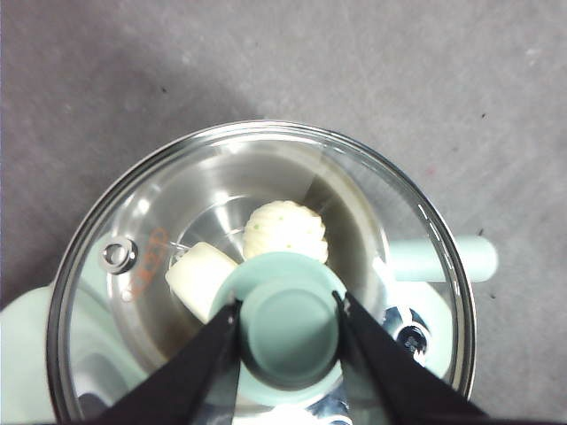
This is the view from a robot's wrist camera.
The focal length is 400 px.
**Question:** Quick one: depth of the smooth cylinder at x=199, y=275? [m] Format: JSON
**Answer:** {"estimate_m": 0.238}

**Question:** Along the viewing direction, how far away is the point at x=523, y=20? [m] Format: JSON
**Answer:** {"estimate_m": 0.456}

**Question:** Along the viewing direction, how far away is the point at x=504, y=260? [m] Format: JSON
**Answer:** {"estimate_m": 0.397}

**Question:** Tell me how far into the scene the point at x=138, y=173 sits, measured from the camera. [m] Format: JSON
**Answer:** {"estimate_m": 0.155}

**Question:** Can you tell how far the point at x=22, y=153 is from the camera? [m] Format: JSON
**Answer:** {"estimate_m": 0.354}

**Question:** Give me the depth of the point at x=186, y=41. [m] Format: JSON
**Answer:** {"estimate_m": 0.396}

